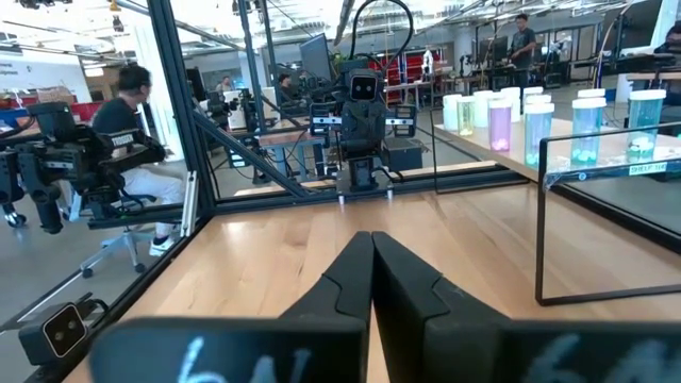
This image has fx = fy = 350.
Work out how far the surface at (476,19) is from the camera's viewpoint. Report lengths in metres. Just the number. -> 4.32
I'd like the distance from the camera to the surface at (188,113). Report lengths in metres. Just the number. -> 0.75
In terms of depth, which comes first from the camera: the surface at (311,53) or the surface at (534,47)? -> surface at (311,53)
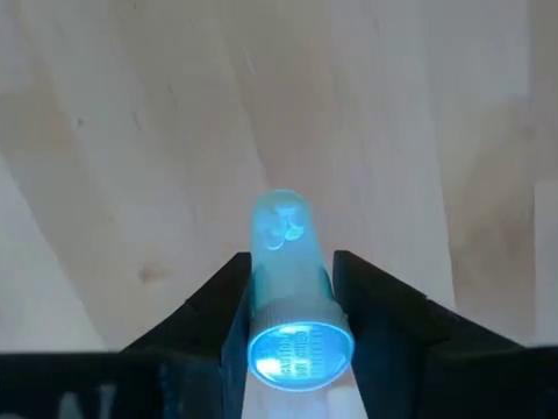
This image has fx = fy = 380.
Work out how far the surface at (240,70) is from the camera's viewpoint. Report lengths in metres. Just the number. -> 0.19
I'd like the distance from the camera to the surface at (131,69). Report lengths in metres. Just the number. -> 0.19
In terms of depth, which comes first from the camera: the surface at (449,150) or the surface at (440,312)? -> surface at (440,312)
